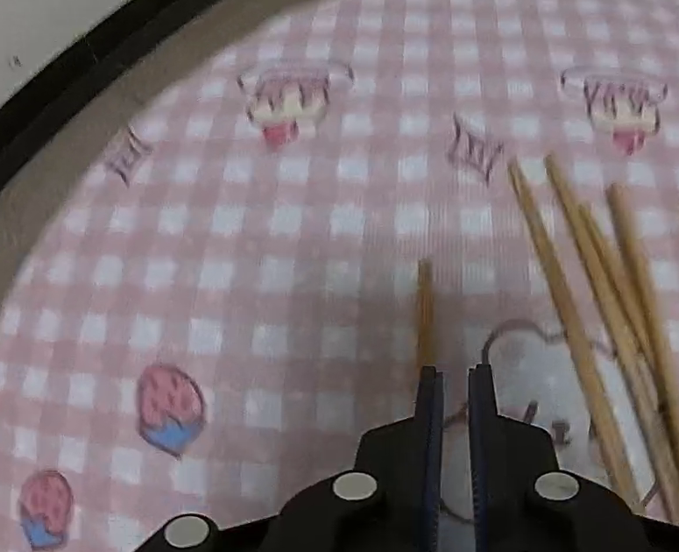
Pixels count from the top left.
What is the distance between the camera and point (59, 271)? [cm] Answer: 20.5 cm
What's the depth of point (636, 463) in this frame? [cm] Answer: 14.7 cm
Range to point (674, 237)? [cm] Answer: 18.1 cm
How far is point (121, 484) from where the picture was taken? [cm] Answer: 16.4 cm
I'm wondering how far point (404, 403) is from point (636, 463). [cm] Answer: 7.8 cm
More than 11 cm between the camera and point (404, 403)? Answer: Yes
